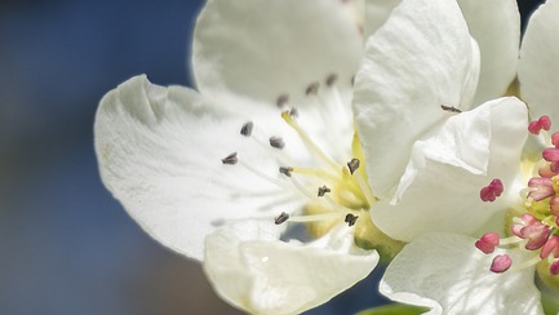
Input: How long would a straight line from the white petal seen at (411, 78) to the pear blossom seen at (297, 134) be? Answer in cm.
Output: Somewhere around 2.6 cm.
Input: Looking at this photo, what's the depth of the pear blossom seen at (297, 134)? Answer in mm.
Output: About 148 mm from the camera.
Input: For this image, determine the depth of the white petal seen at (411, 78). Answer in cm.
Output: Around 12.4 cm.
